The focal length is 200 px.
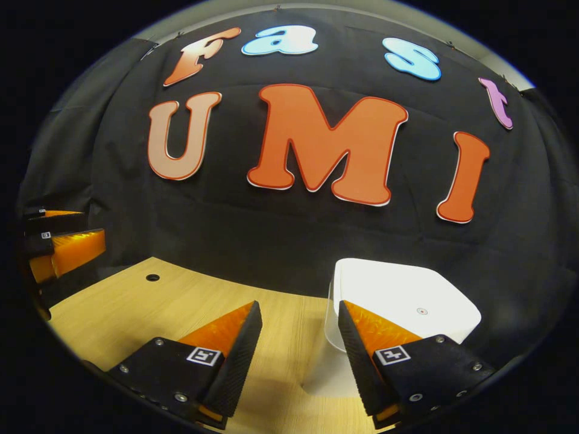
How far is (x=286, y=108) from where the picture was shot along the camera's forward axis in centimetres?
37.0

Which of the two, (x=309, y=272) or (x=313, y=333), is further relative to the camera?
(x=309, y=272)

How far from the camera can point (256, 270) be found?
585mm

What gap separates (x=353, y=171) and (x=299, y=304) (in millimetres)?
472

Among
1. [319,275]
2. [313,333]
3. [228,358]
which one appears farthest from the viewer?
[319,275]

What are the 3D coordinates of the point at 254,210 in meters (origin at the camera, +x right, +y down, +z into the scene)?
(-0.089, -0.019, 0.491)

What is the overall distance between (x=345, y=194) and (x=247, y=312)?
371mm

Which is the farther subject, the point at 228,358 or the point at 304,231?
the point at 304,231

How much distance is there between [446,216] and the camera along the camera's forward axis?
1.299 feet

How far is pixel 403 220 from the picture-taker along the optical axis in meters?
0.427

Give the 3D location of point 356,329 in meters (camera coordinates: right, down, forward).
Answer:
(0.041, 0.078, 0.094)

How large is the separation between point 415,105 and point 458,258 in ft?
1.760

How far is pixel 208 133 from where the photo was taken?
0.426 meters

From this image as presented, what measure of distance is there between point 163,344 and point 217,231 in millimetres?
507

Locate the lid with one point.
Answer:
(404, 295)

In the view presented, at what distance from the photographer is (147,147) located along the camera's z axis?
0.462 m

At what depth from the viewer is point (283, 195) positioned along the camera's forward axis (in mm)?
460

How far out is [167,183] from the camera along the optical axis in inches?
19.77
